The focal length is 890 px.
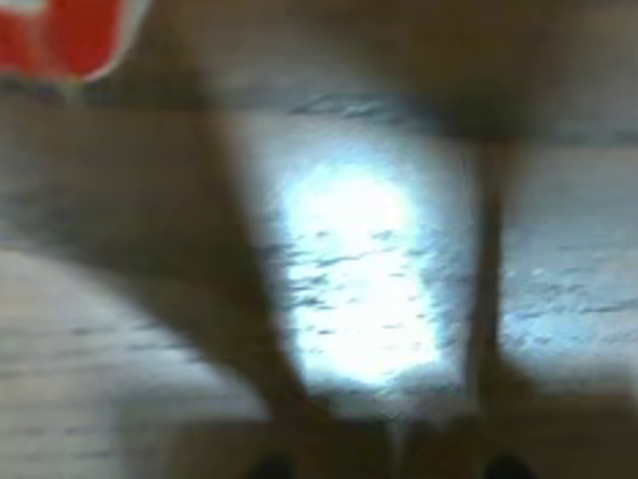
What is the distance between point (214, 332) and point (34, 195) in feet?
0.076

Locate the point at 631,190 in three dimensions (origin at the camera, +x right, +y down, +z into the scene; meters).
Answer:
(0.030, -0.005, 0.085)

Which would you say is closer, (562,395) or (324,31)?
(324,31)

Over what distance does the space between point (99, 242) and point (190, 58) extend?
2.2 cm

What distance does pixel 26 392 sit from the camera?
0.329 feet

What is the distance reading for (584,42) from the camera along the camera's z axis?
7.6 cm

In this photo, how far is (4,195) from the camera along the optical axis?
0.281 feet

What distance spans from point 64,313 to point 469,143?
4.5 cm

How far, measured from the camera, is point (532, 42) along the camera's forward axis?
0.249 feet

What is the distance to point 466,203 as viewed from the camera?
0.281 ft

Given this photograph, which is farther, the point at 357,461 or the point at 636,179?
the point at 357,461

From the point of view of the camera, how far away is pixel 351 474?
0.108 metres

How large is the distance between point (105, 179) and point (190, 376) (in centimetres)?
2.6

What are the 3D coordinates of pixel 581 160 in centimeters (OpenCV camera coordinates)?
(2.5, -0.8, 8.3)

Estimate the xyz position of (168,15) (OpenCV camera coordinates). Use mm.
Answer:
(-13, -19, 75)

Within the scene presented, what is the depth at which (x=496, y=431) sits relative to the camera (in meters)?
0.104

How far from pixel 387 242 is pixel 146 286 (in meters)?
0.025

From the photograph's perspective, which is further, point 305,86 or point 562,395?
point 562,395

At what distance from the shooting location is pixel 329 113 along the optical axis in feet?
0.263

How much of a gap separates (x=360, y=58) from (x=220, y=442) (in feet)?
0.164

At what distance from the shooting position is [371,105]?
80 mm
